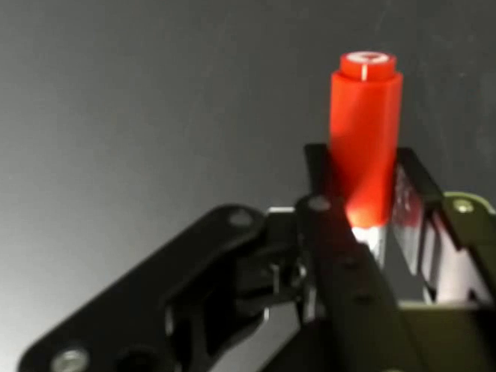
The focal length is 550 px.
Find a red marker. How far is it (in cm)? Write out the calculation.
Pixel: (366, 80)
Endpoints: (330, 137), (396, 141)
Span in the image = √((396 - 330)² + (141 - 137)²) = 66 px
True span ≈ 1.9 cm
Depth = focal length × true span / span in the image = 550 × 1.9 / 66 = 15.8 cm
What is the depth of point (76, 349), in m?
0.084
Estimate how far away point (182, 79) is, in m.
0.253
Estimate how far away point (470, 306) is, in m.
0.098
